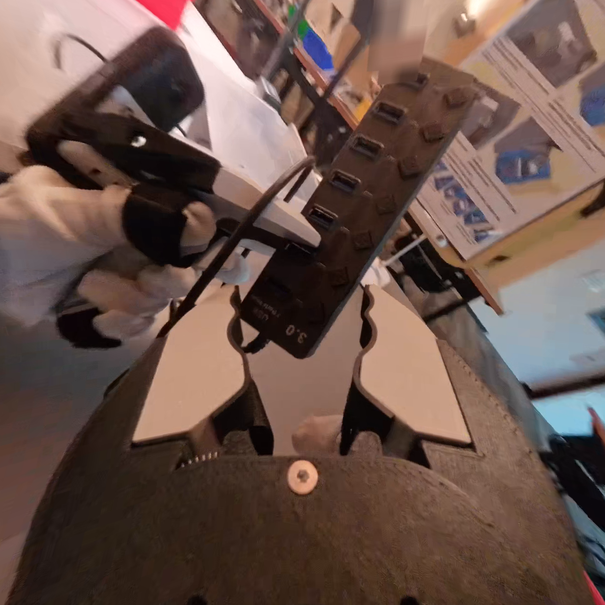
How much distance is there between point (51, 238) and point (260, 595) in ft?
0.467

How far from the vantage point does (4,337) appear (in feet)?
0.522

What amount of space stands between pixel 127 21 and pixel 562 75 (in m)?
0.590

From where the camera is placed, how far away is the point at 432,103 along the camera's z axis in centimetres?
13.4

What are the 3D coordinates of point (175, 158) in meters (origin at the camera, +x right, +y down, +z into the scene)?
(-0.056, -0.064, 0.112)

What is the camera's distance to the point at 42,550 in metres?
0.043

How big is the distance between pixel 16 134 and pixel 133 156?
0.447 feet

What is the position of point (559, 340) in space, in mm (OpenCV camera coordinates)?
(3688, 540, 3638)

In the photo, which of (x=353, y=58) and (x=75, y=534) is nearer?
(x=75, y=534)

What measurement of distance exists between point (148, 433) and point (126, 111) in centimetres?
18.9

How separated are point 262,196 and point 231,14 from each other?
152.78 inches

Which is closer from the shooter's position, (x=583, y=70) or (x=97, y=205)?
(x=97, y=205)

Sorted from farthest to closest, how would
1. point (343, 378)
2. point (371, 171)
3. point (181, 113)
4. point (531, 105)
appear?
point (531, 105) > point (343, 378) > point (181, 113) > point (371, 171)

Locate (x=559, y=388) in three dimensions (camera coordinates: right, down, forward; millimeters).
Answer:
(3858, 1294, 3811)

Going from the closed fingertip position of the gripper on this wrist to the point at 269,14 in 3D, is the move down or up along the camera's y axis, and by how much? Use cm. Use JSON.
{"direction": "up", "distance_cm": 192.5}

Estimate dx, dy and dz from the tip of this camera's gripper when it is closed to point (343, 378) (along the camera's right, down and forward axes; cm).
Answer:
(5.6, 11.2, 20.0)

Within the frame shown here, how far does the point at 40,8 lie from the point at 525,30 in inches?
24.55

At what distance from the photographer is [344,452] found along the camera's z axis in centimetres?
13.1

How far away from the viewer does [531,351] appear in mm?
3854

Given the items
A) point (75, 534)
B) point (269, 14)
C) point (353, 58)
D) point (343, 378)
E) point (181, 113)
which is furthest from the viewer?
point (269, 14)

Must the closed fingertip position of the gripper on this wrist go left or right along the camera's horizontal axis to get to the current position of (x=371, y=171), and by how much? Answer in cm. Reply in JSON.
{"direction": "right", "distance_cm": 3.7}

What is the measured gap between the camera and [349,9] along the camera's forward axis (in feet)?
7.924

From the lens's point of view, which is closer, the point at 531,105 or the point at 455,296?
the point at 531,105

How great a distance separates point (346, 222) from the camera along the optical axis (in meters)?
0.131

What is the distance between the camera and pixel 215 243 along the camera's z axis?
141 millimetres

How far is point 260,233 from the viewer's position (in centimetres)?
16.1

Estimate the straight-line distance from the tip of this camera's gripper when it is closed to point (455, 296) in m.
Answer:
4.660
